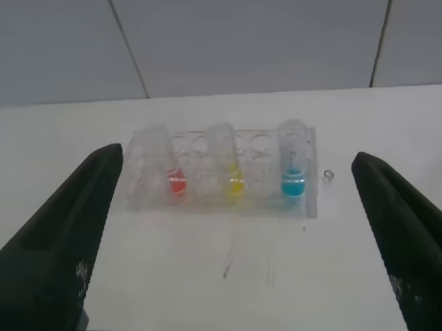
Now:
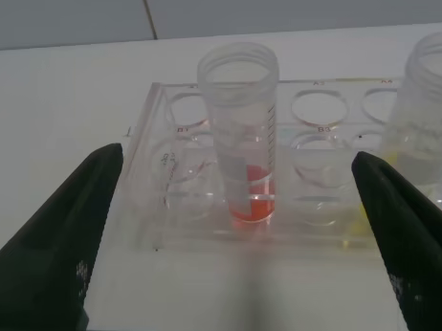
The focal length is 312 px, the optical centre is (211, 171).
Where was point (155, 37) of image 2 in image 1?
[147, 97]
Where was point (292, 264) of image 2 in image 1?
[195, 215]
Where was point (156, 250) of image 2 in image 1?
[135, 211]
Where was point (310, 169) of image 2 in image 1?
[214, 173]
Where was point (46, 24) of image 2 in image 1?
[82, 90]
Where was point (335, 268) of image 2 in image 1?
[214, 217]
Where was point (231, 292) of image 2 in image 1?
[166, 227]
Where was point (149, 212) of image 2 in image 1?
[133, 194]
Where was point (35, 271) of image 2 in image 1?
on the gripper
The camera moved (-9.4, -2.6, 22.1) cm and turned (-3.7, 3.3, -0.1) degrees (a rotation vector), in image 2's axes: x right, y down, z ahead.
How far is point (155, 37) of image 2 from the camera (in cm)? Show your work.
Match in image 1: (147, 97)
Lens distortion: small
Without the rotation = (147, 97) rotated by (3.7, -3.3, 0.1) degrees = (127, 74)
Disparity in y = 74 − 37 = 37 px
Pixels from centre = 74 − 171 = -97 px
Depth = (focal length × move down − pixels from centre × move ahead) ÷ disparity = (312 × (-2.6) − (-97) × 22.1) ÷ 37 = (-811.2 − (-2143.7)) ÷ 37 = 1332.5 ÷ 37 = 36.0 cm
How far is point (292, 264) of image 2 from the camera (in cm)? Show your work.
Match in image 1: (195, 215)
Lens distortion: small
Without the rotation = (195, 215) rotated by (3.7, -3.3, 0.1) degrees = (177, 195)
Disparity in x = 177 − 292 = -115 px
Pixels from centre = 177 − 211 = -34 px
Depth = (focal length × move right − pixels from centre × move ahead) ÷ disparity = (312 × (-9.4) − (-34) × 22.1) ÷ (-115) = (-2932.8 − (-751.4)) ÷ (-115) = -2181.4 ÷ (-115) = 19.0 cm
